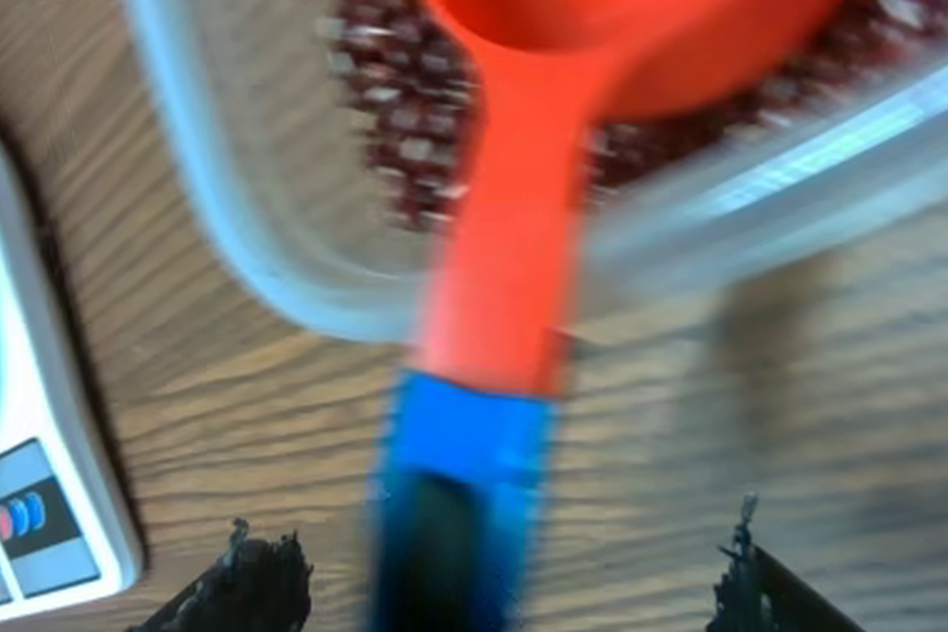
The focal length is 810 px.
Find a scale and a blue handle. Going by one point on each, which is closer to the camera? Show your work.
Scale: pixel (8, 501), depth ~ 30.4 cm
Blue handle: pixel (466, 446), depth ~ 8.7 cm
Compare the depths: 8.7 < 30.4
Closer to the camera: blue handle
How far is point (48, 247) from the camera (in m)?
0.306
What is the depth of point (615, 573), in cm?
18.7
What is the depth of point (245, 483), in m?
0.257
